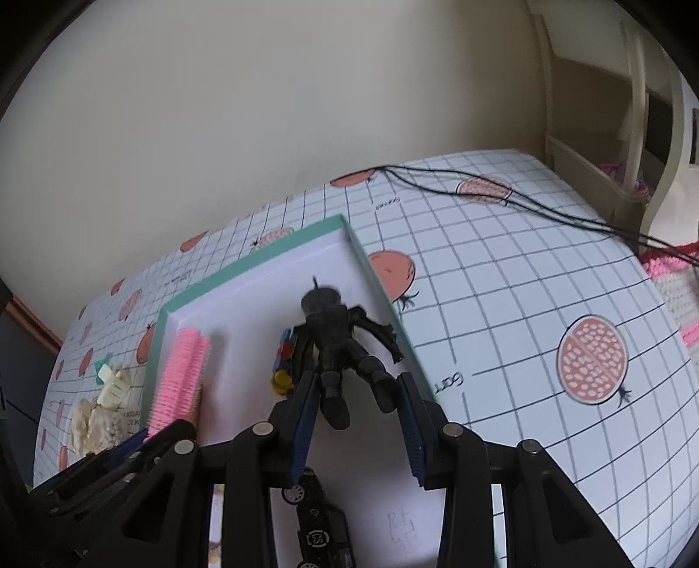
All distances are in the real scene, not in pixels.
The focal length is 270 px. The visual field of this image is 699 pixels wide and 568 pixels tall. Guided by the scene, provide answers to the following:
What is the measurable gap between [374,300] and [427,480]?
0.15m

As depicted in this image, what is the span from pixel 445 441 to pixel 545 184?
0.33 m

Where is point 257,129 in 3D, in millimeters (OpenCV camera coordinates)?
(-150, -276, 327)

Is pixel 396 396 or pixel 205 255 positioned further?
pixel 205 255

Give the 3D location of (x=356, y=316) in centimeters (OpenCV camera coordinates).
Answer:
(0.1, 0.4, 15.7)

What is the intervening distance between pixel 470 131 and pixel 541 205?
21.3 centimetres

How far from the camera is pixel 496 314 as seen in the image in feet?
0.56

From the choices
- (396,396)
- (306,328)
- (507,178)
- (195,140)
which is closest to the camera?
(396,396)

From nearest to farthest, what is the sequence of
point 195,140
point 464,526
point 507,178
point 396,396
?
point 464,526 → point 396,396 → point 507,178 → point 195,140

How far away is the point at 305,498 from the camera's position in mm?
103

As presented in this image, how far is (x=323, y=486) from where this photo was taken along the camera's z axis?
0.13 meters

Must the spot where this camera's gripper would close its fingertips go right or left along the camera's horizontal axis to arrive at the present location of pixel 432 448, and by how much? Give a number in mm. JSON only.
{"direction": "right", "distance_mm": 23}

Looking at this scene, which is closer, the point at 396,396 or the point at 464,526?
the point at 464,526

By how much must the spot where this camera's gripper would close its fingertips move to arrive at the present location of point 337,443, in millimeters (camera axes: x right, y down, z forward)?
(-12, 45, 18)

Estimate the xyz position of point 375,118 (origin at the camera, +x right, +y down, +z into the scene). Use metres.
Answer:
(0.031, -0.285, 0.328)

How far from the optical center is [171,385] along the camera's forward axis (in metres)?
0.14

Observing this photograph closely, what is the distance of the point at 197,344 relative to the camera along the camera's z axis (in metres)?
0.17

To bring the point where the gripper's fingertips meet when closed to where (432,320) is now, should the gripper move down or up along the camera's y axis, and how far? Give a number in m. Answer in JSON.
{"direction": "up", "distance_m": 0.028}

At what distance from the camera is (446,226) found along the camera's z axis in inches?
9.31

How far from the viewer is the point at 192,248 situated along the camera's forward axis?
1.258ft

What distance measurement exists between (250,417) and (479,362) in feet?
0.53

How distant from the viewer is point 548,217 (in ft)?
0.68

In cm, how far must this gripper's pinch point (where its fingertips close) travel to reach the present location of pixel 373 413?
3.8

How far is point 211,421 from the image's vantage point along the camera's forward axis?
0.586 feet

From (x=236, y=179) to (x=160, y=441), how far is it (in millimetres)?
415

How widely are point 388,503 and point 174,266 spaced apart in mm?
446

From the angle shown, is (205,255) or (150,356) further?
(205,255)
